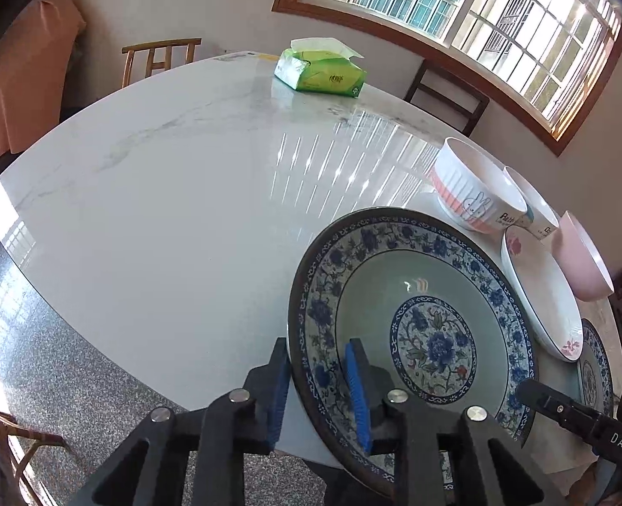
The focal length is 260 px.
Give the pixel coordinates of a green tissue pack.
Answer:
(322, 71)

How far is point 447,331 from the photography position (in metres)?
0.156

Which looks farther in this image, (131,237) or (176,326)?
(131,237)

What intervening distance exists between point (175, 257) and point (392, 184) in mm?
211

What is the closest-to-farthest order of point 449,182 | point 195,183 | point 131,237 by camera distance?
point 131,237, point 195,183, point 449,182

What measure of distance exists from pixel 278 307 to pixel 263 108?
269 millimetres

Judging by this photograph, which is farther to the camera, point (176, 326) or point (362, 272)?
point (362, 272)

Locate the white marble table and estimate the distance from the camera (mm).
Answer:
[172,193], 173 mm

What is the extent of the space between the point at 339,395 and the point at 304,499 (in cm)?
78.8

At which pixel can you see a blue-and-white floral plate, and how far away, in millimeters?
(412, 322), 154 millimeters

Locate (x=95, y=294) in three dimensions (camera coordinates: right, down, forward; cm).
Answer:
(-12.6, 2.0, 11.3)

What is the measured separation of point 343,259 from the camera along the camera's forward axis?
155 mm

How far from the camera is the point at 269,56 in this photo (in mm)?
538

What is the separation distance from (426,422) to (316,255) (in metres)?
0.101

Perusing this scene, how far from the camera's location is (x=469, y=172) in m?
0.194

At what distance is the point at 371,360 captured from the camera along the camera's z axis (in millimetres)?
132

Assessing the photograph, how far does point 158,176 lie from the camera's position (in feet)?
0.593

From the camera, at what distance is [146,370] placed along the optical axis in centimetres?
10.1

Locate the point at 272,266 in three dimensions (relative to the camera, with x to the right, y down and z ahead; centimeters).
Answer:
(-2.3, 0.8, 15.7)

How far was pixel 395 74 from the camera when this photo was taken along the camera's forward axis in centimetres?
91.5
